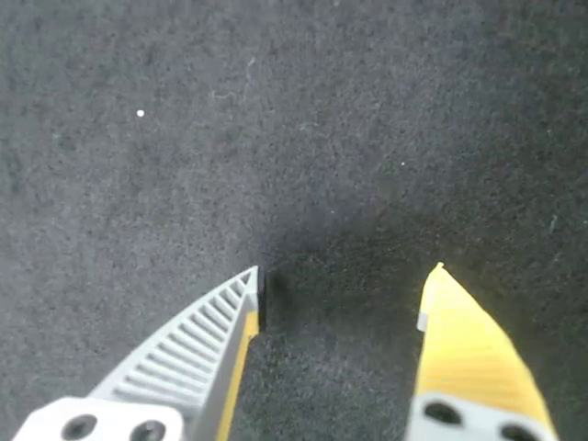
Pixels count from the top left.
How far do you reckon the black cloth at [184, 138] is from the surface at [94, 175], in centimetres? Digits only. 3.1
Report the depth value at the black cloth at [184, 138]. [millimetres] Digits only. 126
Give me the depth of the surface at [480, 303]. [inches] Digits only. 5.0
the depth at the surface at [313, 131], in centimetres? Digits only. 12.2
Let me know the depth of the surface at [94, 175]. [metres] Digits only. 0.130
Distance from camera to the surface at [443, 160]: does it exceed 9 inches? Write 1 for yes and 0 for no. 0
